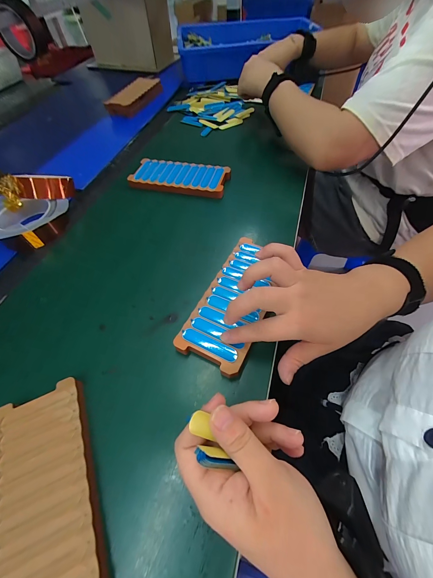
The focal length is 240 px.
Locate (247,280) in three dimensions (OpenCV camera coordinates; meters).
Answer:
(0.030, -0.008, 0.234)

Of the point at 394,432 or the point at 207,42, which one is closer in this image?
the point at 394,432

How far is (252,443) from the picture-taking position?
0.156m

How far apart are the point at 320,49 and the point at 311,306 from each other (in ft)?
2.550

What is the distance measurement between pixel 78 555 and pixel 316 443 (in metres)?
0.283

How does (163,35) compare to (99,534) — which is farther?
(163,35)

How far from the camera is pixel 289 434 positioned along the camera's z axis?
178 mm

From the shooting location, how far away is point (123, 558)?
0.180m

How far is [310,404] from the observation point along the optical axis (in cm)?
35.7

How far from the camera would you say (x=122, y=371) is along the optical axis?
0.829ft

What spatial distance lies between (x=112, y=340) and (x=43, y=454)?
0.362 feet

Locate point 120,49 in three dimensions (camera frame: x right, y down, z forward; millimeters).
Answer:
(-321, -804, 812)

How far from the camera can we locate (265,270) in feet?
0.732

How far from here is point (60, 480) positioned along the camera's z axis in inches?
7.71

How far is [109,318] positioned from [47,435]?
0.404 ft

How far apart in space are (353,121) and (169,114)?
0.453 meters

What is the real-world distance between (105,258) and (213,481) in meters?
0.298

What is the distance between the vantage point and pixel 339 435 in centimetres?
32.0

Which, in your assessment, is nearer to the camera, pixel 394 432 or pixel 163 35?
pixel 394 432

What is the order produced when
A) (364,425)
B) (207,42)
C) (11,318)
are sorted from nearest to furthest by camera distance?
(364,425), (11,318), (207,42)

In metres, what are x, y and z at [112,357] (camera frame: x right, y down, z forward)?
(-0.113, 0.074, 0.262)

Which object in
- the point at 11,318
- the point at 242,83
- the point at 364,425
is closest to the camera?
the point at 364,425

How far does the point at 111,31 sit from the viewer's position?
0.784 metres
